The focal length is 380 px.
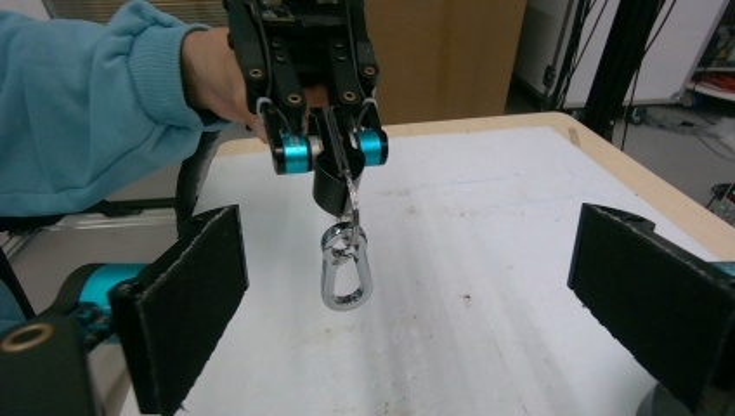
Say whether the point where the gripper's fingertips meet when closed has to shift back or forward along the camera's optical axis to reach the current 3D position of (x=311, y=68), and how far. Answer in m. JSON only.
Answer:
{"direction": "forward", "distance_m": 0.085}

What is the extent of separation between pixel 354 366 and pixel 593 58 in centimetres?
206.0

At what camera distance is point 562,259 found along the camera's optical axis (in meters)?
0.354

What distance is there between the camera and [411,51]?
73.23 inches

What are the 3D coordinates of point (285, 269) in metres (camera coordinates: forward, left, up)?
(0.351, 0.076, -0.058)

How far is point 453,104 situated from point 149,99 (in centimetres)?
194.9

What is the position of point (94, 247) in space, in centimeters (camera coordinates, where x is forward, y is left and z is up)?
(148.9, 108.5, -15.8)

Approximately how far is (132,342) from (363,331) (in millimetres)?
255

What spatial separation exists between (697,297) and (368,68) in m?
0.155

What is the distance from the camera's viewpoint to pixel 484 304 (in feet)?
1.029

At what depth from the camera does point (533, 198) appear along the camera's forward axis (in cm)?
43.4

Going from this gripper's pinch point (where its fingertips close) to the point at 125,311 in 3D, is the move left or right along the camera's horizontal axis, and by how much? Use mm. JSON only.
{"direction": "left", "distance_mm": 43}

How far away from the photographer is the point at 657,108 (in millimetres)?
2395

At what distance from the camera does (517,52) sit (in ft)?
7.926

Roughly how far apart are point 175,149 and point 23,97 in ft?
0.391

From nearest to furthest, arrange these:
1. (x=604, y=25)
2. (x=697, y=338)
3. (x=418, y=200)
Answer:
(x=697, y=338) < (x=418, y=200) < (x=604, y=25)

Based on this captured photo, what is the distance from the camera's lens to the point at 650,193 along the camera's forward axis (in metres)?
0.469

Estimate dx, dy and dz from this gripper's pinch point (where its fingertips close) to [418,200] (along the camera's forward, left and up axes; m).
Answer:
(0.325, -0.051, 0.015)

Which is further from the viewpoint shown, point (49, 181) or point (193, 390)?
point (49, 181)

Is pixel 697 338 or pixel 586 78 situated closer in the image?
pixel 697 338

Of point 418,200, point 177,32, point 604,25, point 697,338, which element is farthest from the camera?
point 604,25

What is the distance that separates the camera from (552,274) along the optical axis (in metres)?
0.339

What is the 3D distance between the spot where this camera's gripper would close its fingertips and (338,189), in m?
0.037

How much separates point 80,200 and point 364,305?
0.273 metres

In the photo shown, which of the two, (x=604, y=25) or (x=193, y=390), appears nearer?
(x=193, y=390)

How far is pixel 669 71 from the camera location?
2.179 metres

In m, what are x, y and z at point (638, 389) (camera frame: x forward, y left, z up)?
(0.253, -0.184, -0.123)
